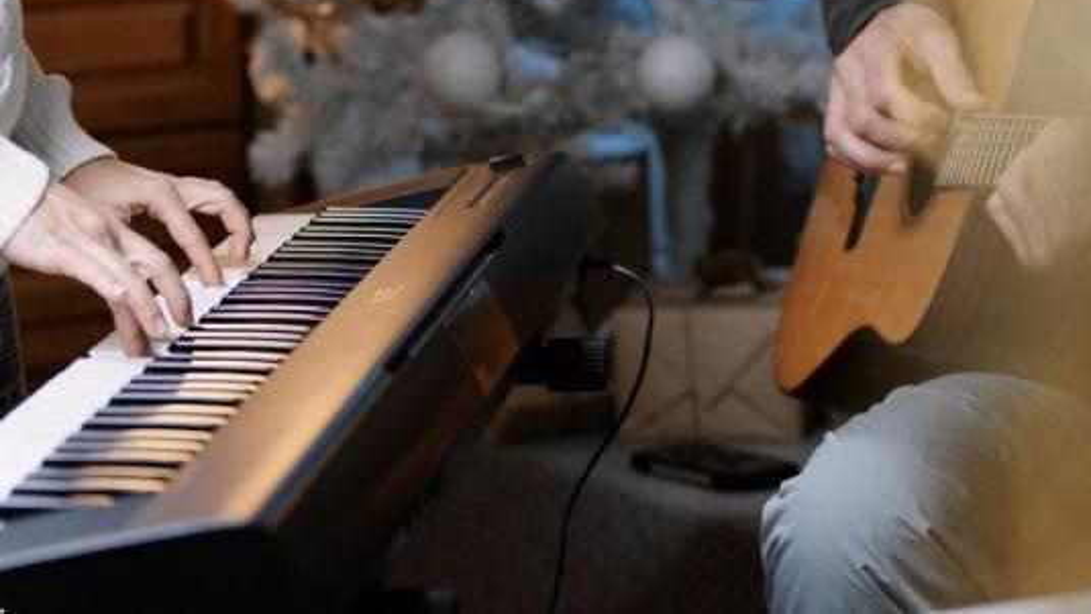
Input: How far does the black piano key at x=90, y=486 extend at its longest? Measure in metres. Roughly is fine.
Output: 0.1 metres
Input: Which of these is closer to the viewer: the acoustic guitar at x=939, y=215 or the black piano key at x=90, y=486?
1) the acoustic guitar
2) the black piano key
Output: 2) the black piano key
